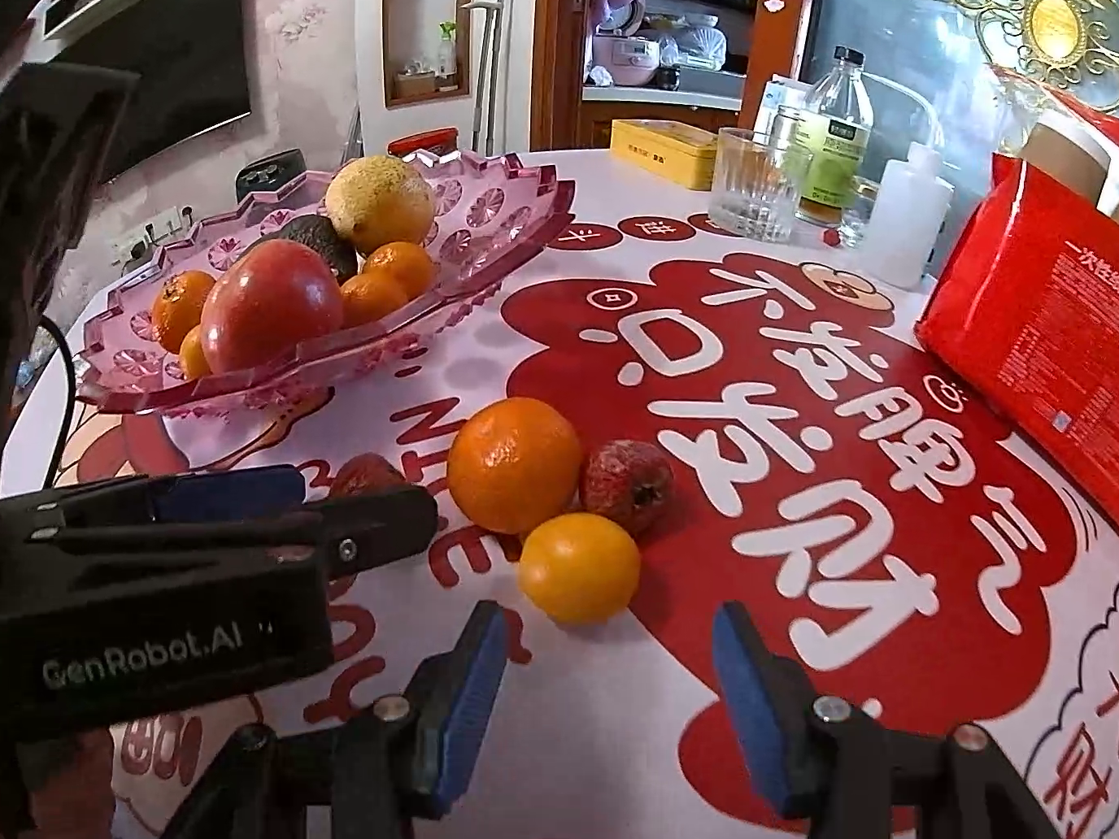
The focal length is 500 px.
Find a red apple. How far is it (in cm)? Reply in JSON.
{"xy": [628, 478], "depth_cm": 15.8}
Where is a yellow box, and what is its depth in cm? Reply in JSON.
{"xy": [677, 152], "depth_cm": 44.7}
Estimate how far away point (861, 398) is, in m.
0.242
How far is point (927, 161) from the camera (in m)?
0.278
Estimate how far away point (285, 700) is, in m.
0.123
